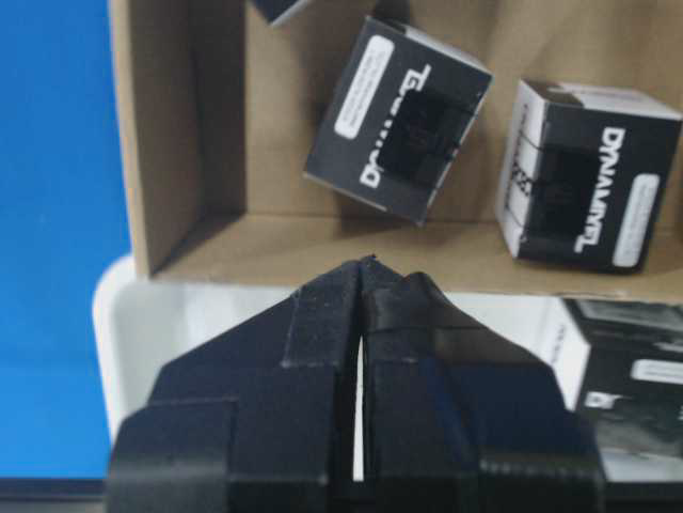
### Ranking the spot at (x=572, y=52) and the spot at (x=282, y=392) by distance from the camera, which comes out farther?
spot at (x=572, y=52)

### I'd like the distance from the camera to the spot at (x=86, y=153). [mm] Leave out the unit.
309

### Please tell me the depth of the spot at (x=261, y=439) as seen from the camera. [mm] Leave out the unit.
78

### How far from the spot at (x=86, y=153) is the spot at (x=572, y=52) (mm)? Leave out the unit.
211

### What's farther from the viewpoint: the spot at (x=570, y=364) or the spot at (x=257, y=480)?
spot at (x=570, y=364)

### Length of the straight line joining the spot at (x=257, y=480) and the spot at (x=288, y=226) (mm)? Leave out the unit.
229

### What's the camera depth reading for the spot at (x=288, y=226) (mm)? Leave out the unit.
303

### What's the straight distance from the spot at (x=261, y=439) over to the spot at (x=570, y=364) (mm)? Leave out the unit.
228

